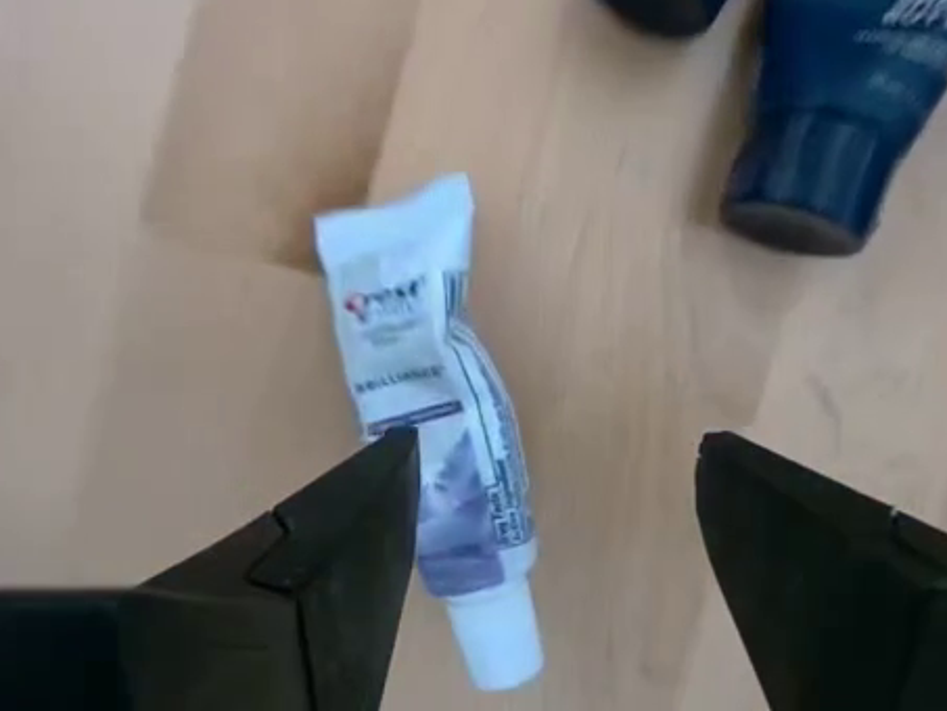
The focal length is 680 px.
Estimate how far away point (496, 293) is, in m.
0.14
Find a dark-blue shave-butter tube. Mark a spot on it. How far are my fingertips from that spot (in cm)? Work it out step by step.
Where the fingertips would meet: at (552, 456), depth ~ 10.9 cm
Dark-blue shave-butter tube: at (872, 19), depth ~ 12.4 cm
Ahead = object depth - fingertip depth = 12.4 - 10.9 = 1.5 cm
Right of the fingertips ~ 6.1 cm
Down from the fingertips ~ -7.8 cm
Distance = sqrt(ahead**2 + right**2 + down**2) = sqrt(1.5**2 + 6.1**2 + (-7.8)**2) = 10.0 cm
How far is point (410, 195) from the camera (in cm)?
13.4
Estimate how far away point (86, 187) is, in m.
0.14
